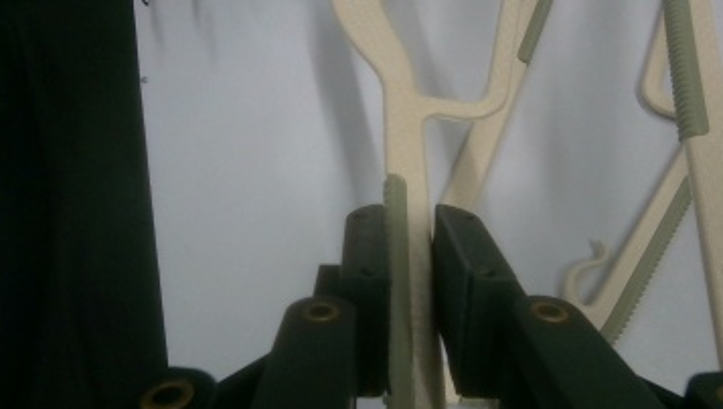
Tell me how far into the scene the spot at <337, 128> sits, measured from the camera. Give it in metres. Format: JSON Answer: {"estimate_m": 0.182}
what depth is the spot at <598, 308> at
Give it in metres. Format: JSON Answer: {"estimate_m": 0.151}
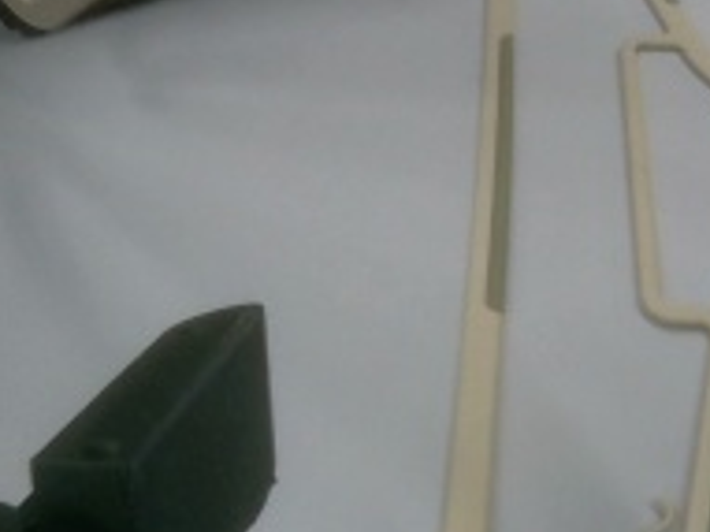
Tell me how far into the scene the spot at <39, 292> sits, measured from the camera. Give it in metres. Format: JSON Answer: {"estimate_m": 0.294}
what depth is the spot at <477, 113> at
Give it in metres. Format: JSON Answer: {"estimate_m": 0.325}
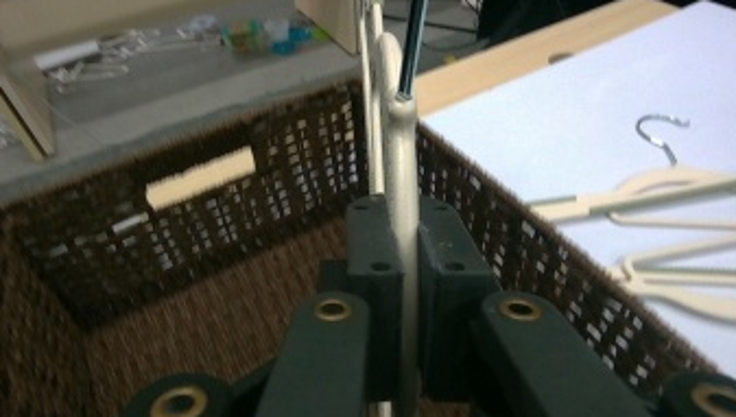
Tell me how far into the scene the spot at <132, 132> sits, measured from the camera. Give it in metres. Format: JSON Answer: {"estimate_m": 1.633}
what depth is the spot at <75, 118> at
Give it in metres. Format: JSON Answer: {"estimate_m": 1.700}
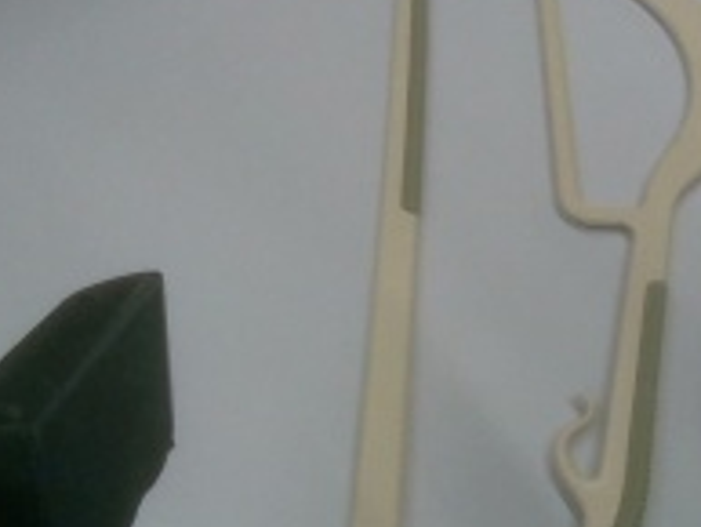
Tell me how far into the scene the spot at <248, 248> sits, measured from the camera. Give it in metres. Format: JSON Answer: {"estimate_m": 0.253}
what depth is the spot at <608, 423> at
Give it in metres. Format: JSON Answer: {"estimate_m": 0.209}
